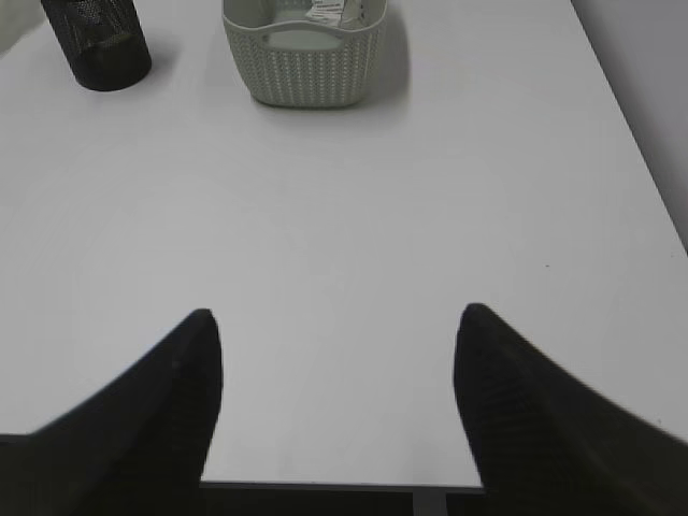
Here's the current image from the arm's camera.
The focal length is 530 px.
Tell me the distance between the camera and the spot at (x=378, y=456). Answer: 31.5 cm
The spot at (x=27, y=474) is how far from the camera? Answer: 6.3 cm
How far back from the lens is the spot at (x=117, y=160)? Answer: 46.9 cm
